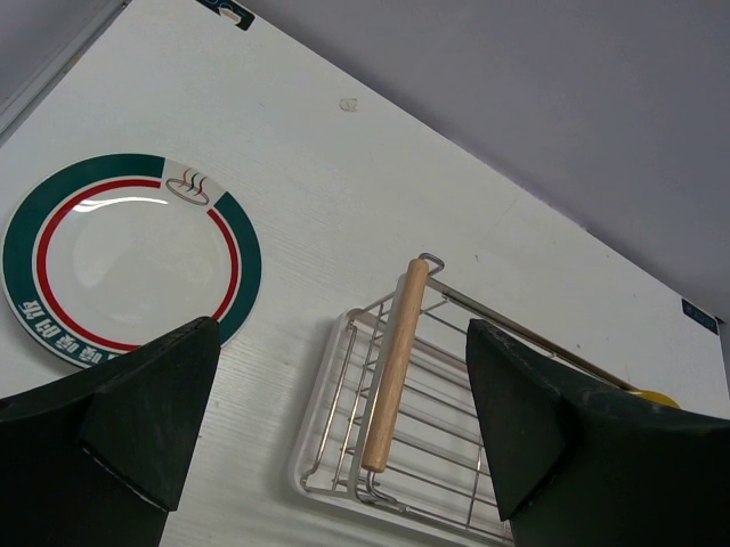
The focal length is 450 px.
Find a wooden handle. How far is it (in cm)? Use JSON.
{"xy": [379, 441], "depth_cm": 25.9}
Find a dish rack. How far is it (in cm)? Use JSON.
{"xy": [368, 418], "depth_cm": 27.3}
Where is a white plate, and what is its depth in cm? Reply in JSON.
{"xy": [128, 245], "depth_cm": 39.1}
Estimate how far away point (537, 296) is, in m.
0.64
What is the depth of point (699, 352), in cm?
79.3
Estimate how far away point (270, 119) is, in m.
0.52
